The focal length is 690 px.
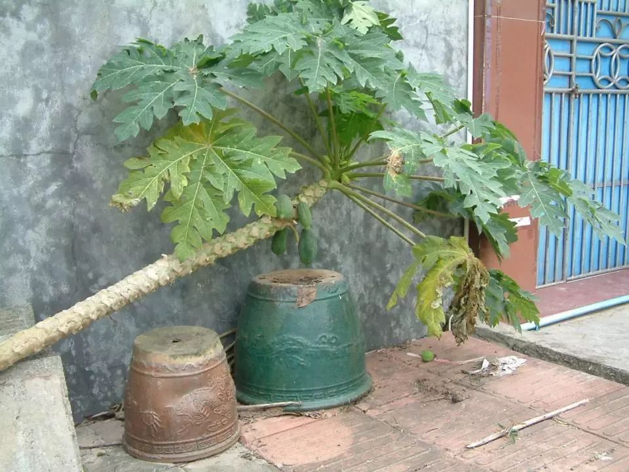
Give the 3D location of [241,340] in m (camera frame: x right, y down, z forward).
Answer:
(-0.40, 0.57, 3.76)

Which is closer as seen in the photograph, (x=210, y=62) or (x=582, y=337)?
(x=210, y=62)

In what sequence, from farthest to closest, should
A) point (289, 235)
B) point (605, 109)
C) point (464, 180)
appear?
point (605, 109)
point (289, 235)
point (464, 180)

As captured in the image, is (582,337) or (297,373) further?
(582,337)

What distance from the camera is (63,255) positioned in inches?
138

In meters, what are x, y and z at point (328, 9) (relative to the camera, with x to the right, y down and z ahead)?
(0.07, -1.16, 3.55)

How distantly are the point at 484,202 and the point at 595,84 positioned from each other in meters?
3.26

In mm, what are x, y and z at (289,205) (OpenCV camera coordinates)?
(-132, -164, 3732)

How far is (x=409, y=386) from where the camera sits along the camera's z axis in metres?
4.07

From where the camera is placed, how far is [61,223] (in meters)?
3.49

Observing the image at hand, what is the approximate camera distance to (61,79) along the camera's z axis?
3.42 m

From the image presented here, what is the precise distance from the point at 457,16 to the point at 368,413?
277cm

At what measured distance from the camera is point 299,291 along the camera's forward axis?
11.9ft

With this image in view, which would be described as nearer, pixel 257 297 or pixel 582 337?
pixel 257 297

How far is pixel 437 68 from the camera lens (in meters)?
4.71

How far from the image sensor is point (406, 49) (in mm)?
4535

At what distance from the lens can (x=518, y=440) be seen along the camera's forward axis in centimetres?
337

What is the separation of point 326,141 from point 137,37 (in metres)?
1.17

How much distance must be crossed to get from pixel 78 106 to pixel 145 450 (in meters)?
1.71

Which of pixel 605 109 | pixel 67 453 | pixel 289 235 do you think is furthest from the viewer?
pixel 605 109

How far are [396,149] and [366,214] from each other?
4.26 ft

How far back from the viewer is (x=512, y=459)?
10.4ft

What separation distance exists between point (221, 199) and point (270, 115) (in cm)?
98
